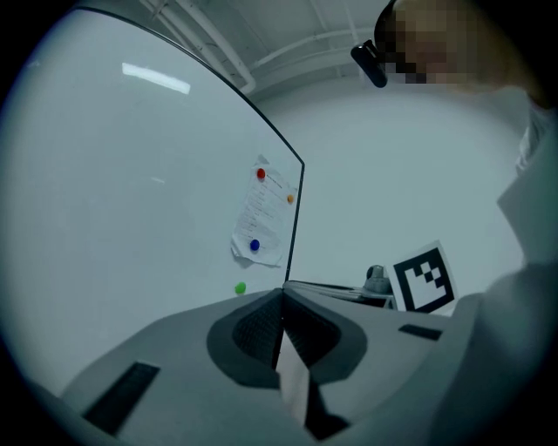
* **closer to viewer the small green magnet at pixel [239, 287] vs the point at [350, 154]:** The small green magnet at pixel [239, 287]
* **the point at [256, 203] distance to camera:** 356 mm
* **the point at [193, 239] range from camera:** 224 mm
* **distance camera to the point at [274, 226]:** 411 mm
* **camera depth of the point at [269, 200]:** 399 mm
